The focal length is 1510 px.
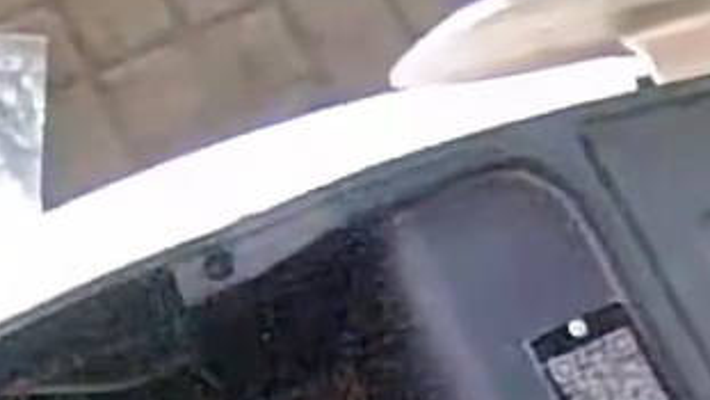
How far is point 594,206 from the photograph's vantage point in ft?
2.044

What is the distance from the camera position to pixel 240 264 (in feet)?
2.139

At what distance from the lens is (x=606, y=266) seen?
618mm

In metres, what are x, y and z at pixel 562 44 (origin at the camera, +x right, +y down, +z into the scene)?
(0.095, -0.071, 0.695)

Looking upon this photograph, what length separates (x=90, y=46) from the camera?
1586 millimetres

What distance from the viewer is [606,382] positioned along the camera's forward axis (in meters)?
0.604

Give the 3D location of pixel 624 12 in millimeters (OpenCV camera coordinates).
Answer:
(121, -84, 684)

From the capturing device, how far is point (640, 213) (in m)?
0.623

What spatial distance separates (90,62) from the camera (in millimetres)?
1577

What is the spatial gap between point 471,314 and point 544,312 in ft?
0.099

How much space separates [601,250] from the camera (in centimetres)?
61.9

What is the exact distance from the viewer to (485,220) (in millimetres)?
627

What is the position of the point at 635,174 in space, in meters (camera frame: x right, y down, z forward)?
(0.115, -0.011, 0.627)
